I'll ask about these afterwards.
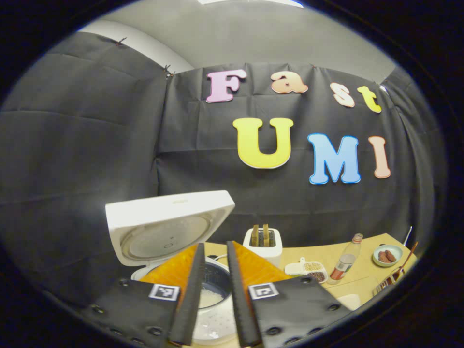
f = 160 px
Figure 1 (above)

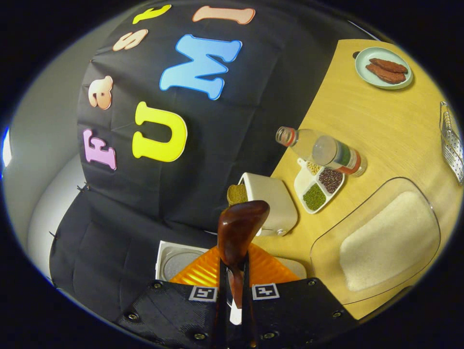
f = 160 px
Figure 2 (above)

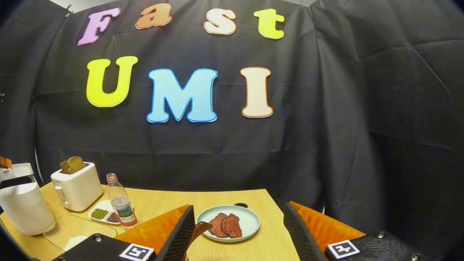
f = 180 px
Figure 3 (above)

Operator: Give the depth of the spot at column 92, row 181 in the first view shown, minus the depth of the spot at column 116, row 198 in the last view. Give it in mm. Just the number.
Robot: 134
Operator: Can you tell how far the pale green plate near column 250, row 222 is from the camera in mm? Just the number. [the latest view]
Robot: 492
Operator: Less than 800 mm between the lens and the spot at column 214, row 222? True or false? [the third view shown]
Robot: true
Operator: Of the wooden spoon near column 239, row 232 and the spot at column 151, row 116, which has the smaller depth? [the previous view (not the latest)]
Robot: wooden spoon near column 239, row 232
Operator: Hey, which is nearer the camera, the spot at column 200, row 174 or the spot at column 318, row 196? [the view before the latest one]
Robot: spot at column 318, row 196
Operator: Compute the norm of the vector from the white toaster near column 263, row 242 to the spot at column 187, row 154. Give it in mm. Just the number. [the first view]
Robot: 713
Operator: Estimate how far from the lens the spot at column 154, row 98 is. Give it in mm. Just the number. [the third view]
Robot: 850
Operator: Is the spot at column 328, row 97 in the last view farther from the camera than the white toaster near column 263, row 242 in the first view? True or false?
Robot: true
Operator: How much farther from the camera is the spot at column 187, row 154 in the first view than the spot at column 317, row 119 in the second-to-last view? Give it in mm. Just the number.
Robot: 474
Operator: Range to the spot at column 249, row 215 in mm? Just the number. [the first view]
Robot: 824
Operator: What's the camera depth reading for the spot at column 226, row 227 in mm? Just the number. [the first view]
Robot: 848
